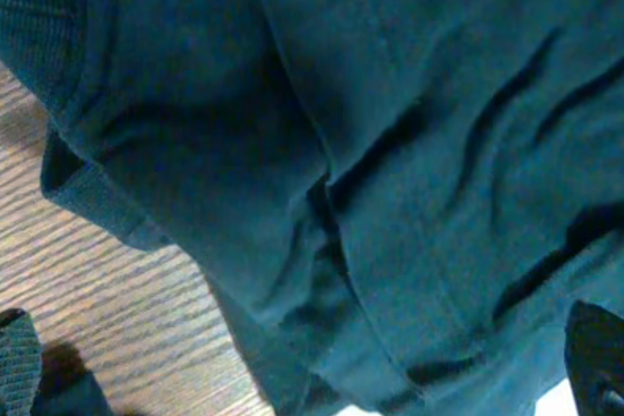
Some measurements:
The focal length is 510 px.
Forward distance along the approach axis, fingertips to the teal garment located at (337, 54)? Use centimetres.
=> 4.2
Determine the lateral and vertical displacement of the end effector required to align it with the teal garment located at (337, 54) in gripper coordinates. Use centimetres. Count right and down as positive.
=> [1.2, -4.3]
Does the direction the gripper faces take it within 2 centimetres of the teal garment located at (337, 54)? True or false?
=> false
